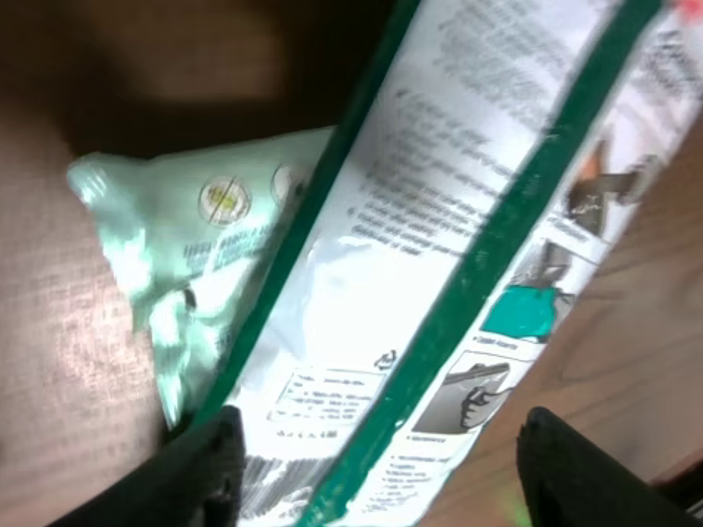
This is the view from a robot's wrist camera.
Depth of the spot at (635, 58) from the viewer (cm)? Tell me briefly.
The camera is separated from the spot at (635, 58) by 14.1 centimeters.

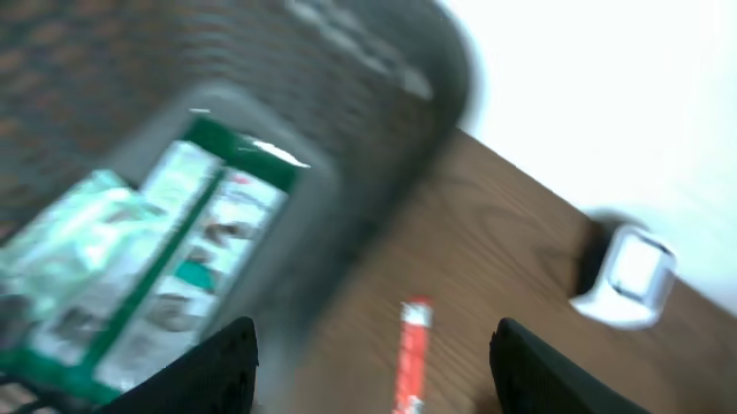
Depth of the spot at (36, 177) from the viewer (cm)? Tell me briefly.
The camera is separated from the spot at (36, 177) by 35.2 centimeters.

